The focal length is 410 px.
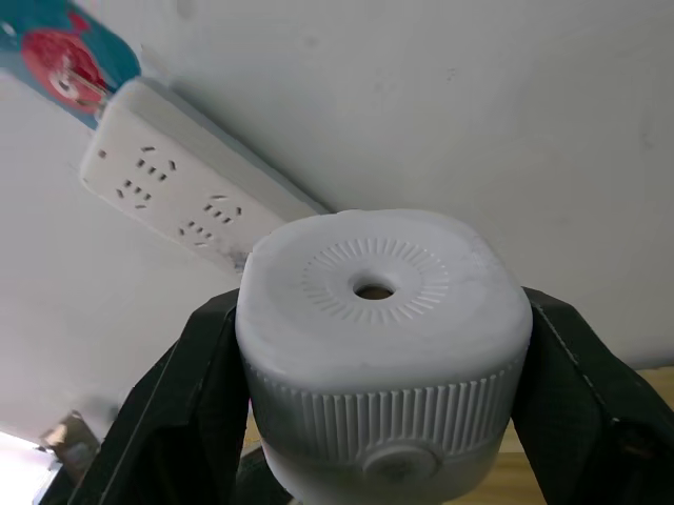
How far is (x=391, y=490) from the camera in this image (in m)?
0.075

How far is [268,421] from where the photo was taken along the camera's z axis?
7.4 centimetres

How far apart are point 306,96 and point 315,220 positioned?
0.134 metres

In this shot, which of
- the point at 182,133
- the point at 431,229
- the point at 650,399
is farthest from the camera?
the point at 182,133

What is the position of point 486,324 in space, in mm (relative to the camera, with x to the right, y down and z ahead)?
(26, 13, 71)

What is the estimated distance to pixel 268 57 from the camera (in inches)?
8.12

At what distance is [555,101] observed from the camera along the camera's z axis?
18.8 centimetres

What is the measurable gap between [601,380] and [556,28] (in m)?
0.160

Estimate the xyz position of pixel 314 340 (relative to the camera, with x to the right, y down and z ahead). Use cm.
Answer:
(-0.4, 1.6, 6.9)

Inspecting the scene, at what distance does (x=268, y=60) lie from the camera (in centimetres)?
20.7

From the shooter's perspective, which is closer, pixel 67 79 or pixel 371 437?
pixel 371 437

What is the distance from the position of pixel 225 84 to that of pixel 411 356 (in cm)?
20.5

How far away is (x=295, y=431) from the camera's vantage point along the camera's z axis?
0.231 feet

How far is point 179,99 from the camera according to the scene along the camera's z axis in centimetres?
23.2

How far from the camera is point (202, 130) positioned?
221 mm

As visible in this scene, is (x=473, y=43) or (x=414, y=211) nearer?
(x=414, y=211)

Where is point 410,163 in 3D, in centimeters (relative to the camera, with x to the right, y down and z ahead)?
(4.2, -4.8, 23.4)

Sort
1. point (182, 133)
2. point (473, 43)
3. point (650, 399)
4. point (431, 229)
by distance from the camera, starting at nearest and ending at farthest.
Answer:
1. point (650, 399)
2. point (431, 229)
3. point (473, 43)
4. point (182, 133)

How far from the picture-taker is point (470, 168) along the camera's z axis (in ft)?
0.742

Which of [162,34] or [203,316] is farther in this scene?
[162,34]

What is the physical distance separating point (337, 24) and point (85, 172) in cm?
17.6

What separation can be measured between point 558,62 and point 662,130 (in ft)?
0.201

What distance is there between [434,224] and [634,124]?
0.495 ft
